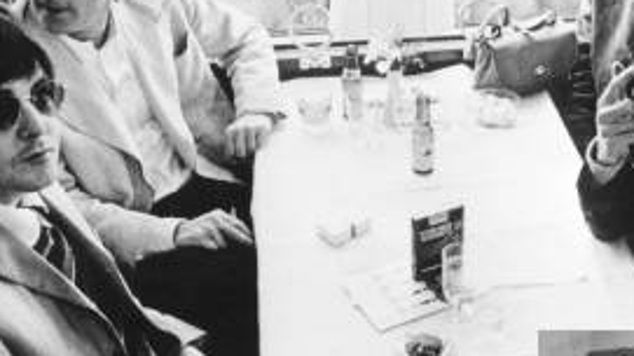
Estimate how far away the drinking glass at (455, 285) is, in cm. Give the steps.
Edge pixels: (446, 244), (462, 320)
True size ~ 15.5 cm
Size in pixels = sqrt((462 - 446)**2 + (320 - 244)**2) = 78 px
Focal length ~ 1030 px
Distance from the camera = focal length * true size / size in pixels = 1030 * 15.5 / 78 = 204.7 cm
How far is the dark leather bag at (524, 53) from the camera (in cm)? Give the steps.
Edge pixels: (472, 58), (576, 58)
True size ~ 29.1 cm
Size in pixels = 576 - 472 = 104 px
Distance from the camera = focal length * true size / size in pixels = 1030 * 29.1 / 104 = 288.2 cm
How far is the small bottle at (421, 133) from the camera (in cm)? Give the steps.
Edge pixels: (423, 91), (423, 176)
True size ~ 20.7 cm
Size in pixels = 176 - 91 = 85 px
Distance from the camera = focal length * true size / size in pixels = 1030 * 20.7 / 85 = 250.8 cm
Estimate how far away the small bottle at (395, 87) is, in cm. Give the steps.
Edge pixels: (396, 47), (391, 127)
True size ~ 21.3 cm
Size in pixels = sqrt((396 - 391)**2 + (127 - 47)**2) = 80 px
Distance from the camera = focal length * true size / size in pixels = 1030 * 21.3 / 80 = 274.2 cm
